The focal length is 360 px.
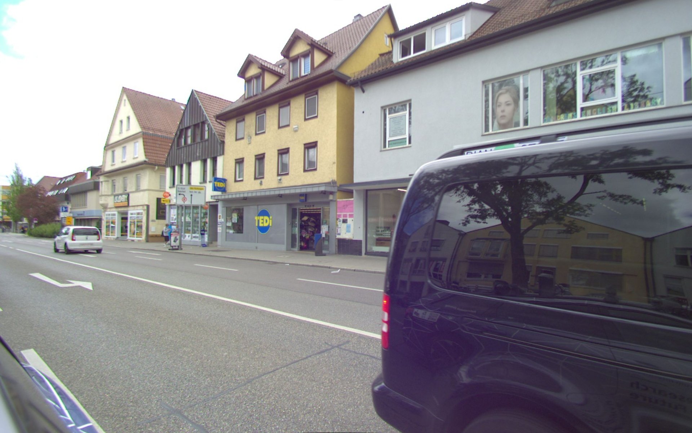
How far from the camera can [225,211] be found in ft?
79.7

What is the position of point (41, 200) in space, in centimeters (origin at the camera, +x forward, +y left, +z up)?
(5989, 4986, 237)

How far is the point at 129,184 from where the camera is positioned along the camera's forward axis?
35.9 m

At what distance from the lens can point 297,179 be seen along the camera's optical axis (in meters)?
19.7

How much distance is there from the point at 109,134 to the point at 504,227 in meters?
46.9

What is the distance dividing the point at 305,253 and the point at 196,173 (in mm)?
13107

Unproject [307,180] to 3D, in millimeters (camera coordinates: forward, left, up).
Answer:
(19124, 1772, 1795)

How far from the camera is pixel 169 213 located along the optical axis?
98.5 ft

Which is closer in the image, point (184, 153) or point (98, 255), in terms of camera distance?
point (98, 255)

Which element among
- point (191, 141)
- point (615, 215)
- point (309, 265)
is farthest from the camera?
point (191, 141)

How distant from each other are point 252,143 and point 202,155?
237 inches

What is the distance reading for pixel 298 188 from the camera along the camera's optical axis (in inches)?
717

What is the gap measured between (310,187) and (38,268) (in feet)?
35.8

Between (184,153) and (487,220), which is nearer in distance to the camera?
(487,220)

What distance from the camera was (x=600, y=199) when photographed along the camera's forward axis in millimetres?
1391

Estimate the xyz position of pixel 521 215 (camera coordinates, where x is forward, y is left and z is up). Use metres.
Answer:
(1.57, -0.79, 0.00)

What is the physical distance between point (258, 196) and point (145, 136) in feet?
64.4

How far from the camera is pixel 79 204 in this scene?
58435 mm

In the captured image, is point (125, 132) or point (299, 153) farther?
point (125, 132)

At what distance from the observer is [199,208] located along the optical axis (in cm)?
2673

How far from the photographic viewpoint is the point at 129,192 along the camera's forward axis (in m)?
35.7

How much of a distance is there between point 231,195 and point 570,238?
881 inches

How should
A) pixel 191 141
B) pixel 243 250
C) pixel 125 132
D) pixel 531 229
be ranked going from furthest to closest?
pixel 125 132 → pixel 191 141 → pixel 243 250 → pixel 531 229
